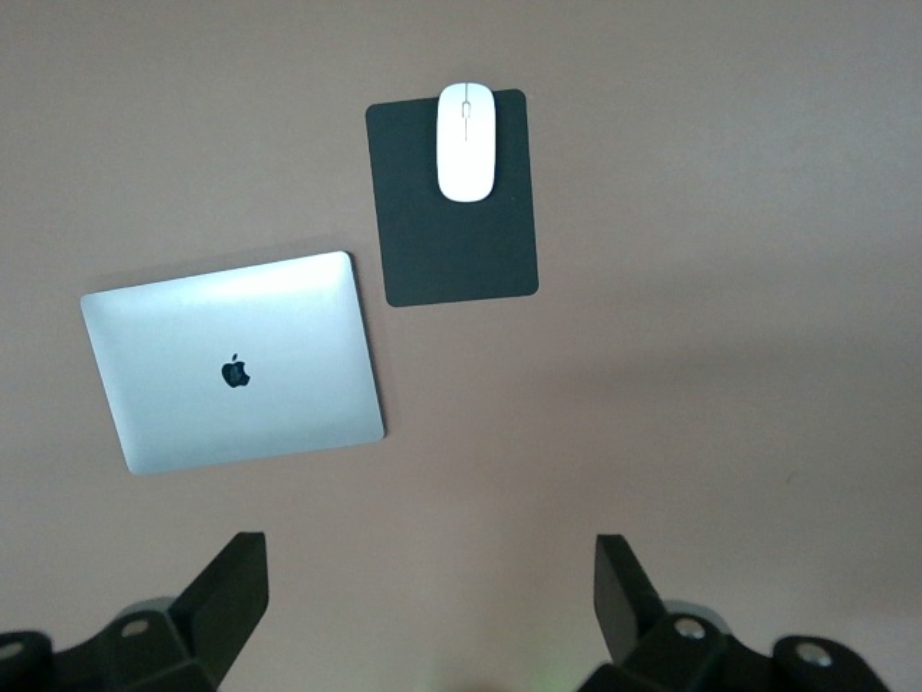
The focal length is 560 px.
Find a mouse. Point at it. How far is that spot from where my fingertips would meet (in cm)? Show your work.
Where the fingertips would meet: pixel (430, 563), depth ≈ 16.4 cm
Mouse: pixel (466, 130), depth ≈ 54.9 cm
Ahead = object depth - fingertip depth = 54.9 - 16.4 = 38.5 cm
Right of the fingertips ≈ 1.1 cm
Down from the fingertips ≈ -28.1 cm
Total distance = √(ahead² + right² + down²) = √(38.5² + 1.1² + (-28.1)²) = 47.7 cm
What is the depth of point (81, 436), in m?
0.644
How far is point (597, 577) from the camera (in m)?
0.151
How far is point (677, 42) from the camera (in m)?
0.552
